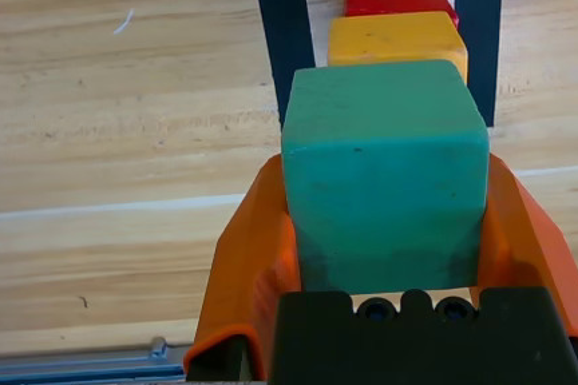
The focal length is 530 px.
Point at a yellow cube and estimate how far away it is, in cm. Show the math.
Location: (419, 35)
Edges: (331, 31), (464, 47)
Size in pixels = sqrt((464 - 331)**2 + (47 - 31)**2) = 134 px
True size ~ 4.3 cm
Distance = focal length * true size / size in pixels = 530 * 4.3 / 134 = 17.0 cm
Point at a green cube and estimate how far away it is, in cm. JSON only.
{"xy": [383, 142], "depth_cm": 10.5}
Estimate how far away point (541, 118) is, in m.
0.251
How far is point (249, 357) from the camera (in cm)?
9.1
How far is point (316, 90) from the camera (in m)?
0.123
